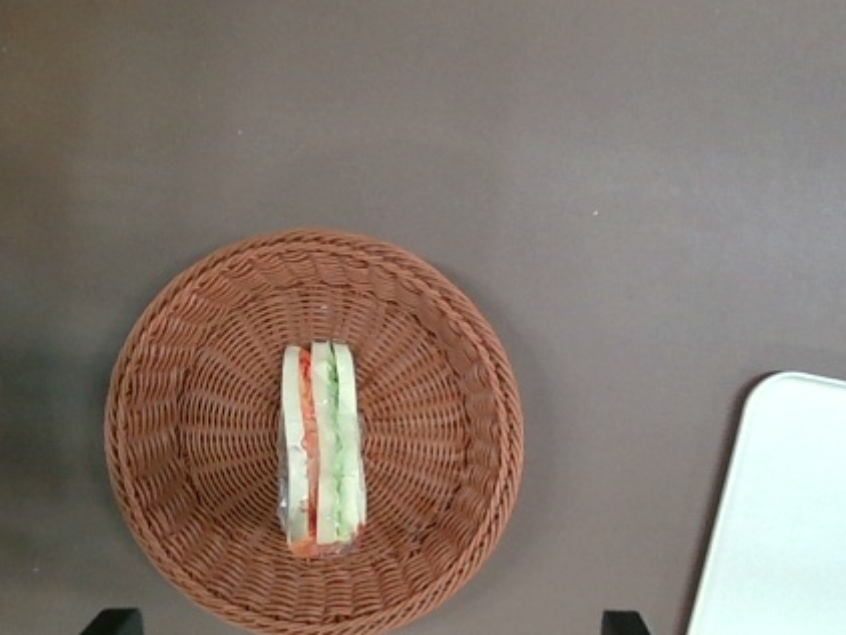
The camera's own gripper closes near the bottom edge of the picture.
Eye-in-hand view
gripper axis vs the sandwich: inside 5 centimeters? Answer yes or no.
No
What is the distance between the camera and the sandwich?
Approx. 50.7 centimeters
